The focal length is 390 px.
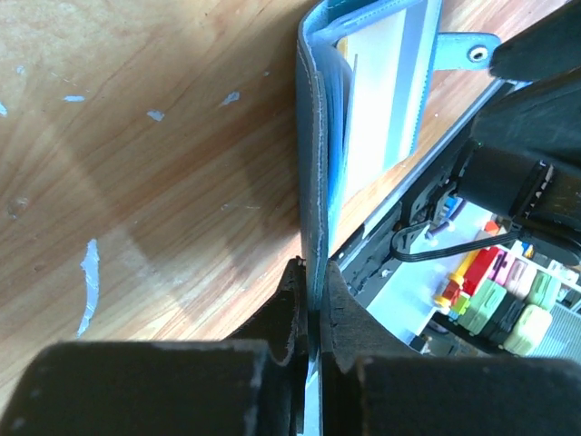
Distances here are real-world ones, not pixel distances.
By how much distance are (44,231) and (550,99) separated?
15.0 cm

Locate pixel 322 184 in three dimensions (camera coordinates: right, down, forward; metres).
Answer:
(0.008, -0.008, 0.099)

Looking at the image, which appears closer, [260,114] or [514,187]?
[260,114]

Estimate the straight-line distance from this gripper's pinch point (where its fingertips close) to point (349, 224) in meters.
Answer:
0.100

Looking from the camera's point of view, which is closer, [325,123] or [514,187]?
[325,123]

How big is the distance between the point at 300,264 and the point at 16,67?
0.298 feet

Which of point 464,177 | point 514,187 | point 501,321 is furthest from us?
point 501,321

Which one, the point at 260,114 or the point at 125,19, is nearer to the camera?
the point at 125,19

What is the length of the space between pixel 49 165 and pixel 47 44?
27 mm

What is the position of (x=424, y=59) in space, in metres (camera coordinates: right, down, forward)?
(0.059, -0.069, 0.167)

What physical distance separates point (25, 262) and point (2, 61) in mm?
48

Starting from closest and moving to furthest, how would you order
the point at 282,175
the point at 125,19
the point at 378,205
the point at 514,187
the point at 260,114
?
1. the point at 125,19
2. the point at 260,114
3. the point at 282,175
4. the point at 378,205
5. the point at 514,187

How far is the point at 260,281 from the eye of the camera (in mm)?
193

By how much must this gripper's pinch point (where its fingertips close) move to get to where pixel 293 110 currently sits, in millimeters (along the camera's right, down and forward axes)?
(-8, -60, 2)

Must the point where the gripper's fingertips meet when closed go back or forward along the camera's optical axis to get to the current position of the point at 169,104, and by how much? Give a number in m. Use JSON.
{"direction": "back", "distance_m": 0.039}

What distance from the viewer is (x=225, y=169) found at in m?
0.138

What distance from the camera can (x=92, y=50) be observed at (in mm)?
89

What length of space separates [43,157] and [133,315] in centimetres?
6.6

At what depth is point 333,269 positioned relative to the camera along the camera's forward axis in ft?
0.426

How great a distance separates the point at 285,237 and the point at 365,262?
0.134m

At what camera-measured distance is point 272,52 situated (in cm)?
12.9

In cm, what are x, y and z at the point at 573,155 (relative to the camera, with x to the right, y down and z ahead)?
(9.9, -2.2, 12.9)

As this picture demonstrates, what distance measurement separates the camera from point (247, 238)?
16.8 cm

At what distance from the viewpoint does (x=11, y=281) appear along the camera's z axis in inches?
3.96

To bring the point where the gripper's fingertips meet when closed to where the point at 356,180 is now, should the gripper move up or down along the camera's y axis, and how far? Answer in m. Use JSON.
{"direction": "up", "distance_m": 0.037}

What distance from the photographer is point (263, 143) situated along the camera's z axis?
0.147 meters

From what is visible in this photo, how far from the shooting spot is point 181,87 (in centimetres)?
11.0
